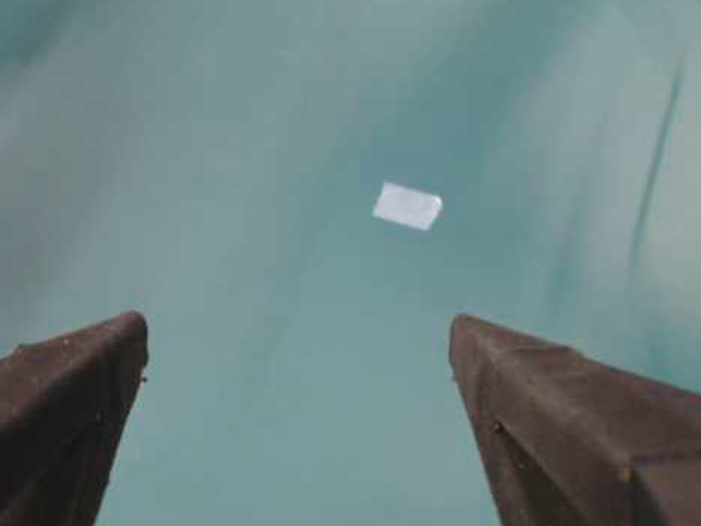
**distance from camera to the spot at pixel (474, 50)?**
Depth: 0.465 m.

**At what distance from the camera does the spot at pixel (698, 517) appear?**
Roughly 0.080 m from the viewpoint.

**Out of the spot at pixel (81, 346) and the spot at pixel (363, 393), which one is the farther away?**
The spot at pixel (363, 393) is the more distant one.

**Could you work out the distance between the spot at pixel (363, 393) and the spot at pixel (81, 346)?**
The distance is about 0.254 m.

